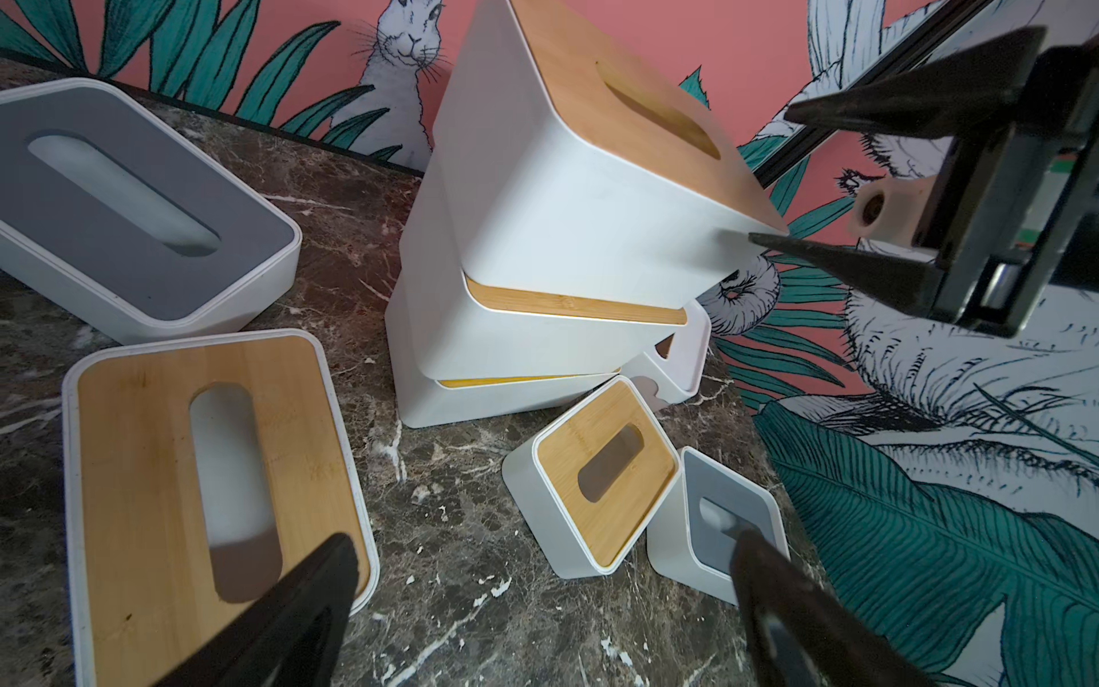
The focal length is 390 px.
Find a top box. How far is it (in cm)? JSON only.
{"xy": [608, 198], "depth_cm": 17.8}
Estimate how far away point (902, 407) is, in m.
0.58
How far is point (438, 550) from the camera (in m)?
0.32
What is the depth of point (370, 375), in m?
0.35
